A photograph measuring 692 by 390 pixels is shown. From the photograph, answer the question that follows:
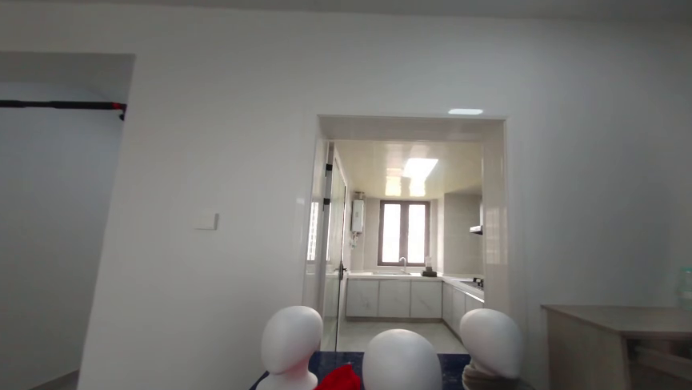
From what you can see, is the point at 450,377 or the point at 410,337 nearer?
the point at 410,337

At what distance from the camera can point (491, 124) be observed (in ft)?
3.683

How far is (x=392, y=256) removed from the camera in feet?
14.527

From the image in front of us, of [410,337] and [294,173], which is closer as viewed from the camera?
[410,337]

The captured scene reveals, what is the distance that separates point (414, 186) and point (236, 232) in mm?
3581

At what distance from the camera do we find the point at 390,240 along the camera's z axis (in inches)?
187.44

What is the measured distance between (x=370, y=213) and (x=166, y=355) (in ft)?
12.213

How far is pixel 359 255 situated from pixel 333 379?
3.609 m

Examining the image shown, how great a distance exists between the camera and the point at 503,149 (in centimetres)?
109.4

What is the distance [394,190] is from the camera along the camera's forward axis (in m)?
4.690

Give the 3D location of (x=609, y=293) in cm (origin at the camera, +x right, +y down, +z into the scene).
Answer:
(111.2, 53.4, 85.0)

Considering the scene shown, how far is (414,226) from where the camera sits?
4.574 m

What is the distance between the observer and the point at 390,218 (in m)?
4.746

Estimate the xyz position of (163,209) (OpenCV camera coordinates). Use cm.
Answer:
(-76.4, 9.3, 118.1)

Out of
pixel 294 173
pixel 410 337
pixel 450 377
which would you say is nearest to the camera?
pixel 410 337

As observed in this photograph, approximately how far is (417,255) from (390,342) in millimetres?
4223

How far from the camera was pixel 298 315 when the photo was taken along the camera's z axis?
2.271 ft

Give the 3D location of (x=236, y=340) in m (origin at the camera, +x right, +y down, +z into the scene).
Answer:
(-0.437, 0.762, 0.942)

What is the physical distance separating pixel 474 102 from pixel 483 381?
6.513 feet

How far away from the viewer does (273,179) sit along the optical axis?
45.74 inches

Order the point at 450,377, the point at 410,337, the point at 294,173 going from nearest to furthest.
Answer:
the point at 410,337 → the point at 450,377 → the point at 294,173

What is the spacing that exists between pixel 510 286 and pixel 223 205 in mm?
1305
